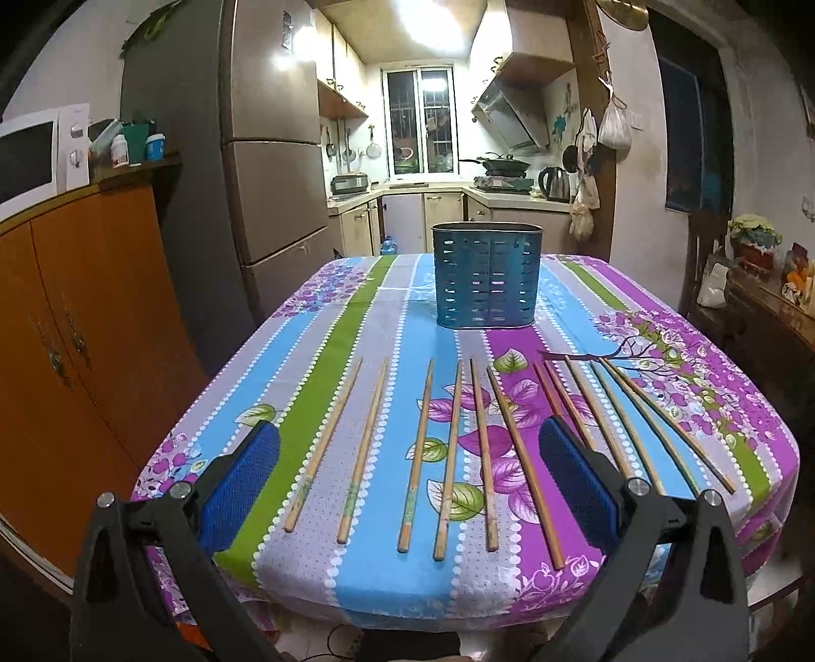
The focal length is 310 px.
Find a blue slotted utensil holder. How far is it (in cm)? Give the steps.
Location: (487, 275)
Edge pixels: (434, 276), (539, 276)
Apparent size = 539 - 434 = 105 px
Physical size ≈ 14.5 cm
Distance from the camera = focal length · physical size / apparent size = 310 · 14.5 / 105 = 42.8 cm
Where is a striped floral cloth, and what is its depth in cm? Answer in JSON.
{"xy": [357, 326], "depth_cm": 46.2}
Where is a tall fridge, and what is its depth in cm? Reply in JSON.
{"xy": [265, 168], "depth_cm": 73.2}
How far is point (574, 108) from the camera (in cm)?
123.4
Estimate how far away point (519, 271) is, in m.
0.39
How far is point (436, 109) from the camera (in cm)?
280.3
